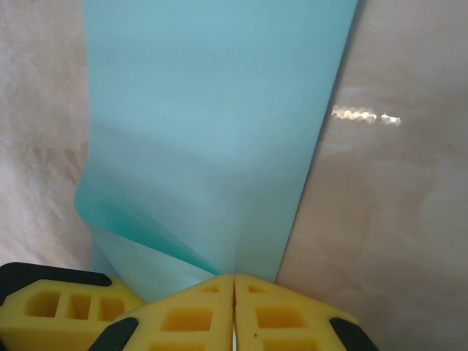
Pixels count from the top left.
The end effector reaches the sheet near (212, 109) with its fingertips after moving 0.007 meters to the left, 0.054 meters up and 0.015 meters forward.
